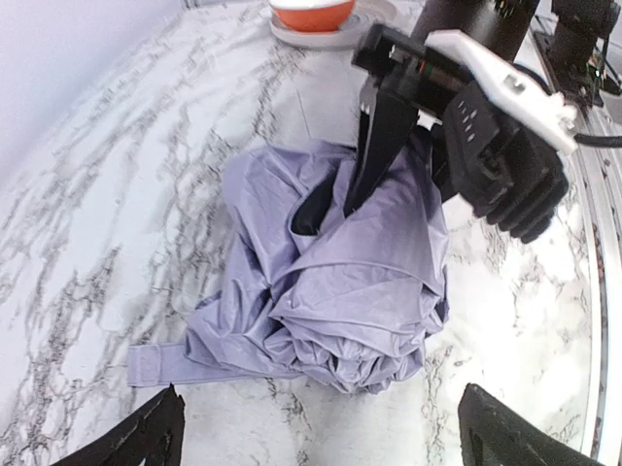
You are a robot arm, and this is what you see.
> What's nearer the camera in this picture, the spot at pixel [304, 198] or the spot at pixel [124, 36]?
A: the spot at pixel [124, 36]
B: the spot at pixel [304, 198]
B
> What's nearer the camera in this picture, the spot at pixel [262, 338] or the spot at pixel [188, 382]?
A: the spot at pixel [262, 338]
B: the spot at pixel [188, 382]
A
> What's nearer the camera in this picture, the spot at pixel [594, 209] or the spot at pixel [332, 371]?
A: the spot at pixel [594, 209]
B: the spot at pixel [332, 371]
B
> What's the camera's distance to the spot at pixel [86, 260]?
A: 119 millimetres
B: 539 millimetres
C: 253 millimetres
C
> What distance is there between the spot at pixel [188, 382] and the spot at pixel [86, 260]?
A: 38 millimetres
B: 79 millimetres
C: 162 millimetres
C
> How far would I have to move to get from the spot at pixel [304, 198] to the spot at pixel [594, 209] in a straight line?
A: 125 millimetres
B: 521 millimetres
C: 256 millimetres
C
